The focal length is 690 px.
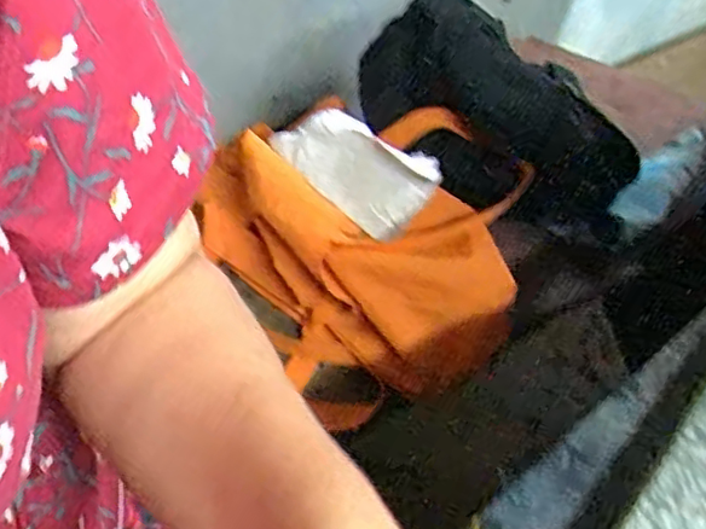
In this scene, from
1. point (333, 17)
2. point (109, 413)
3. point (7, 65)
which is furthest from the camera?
point (333, 17)

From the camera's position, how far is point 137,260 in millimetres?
259

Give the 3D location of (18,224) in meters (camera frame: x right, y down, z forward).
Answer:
(-0.102, -0.012, 0.211)

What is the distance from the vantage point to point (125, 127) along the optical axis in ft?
0.77

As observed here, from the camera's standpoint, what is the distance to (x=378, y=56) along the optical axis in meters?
0.71

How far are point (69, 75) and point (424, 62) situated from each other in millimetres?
541

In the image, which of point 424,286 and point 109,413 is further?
point 424,286

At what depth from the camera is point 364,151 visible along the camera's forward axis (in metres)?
0.60

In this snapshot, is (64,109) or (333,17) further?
(333,17)

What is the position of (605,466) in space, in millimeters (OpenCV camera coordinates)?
(105, 84, 288)

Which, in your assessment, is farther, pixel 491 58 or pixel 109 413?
pixel 491 58

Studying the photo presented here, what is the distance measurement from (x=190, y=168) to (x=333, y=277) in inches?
11.81

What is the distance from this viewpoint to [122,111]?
23.1 centimetres

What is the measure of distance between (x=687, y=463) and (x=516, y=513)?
6.9 centimetres

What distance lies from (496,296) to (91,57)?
0.40m

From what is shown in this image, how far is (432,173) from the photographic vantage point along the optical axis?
0.58 meters

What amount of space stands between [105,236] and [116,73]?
56 millimetres

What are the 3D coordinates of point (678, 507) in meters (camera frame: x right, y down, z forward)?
(0.121, 0.090, 0.256)

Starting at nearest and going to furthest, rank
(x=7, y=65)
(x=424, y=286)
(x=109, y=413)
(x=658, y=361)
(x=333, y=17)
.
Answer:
1. (x=7, y=65)
2. (x=109, y=413)
3. (x=658, y=361)
4. (x=424, y=286)
5. (x=333, y=17)

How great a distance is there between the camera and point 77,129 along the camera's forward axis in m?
0.21

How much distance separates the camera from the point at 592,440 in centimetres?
29.1

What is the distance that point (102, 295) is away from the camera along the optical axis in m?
0.26

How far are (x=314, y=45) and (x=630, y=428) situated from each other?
1.821 feet
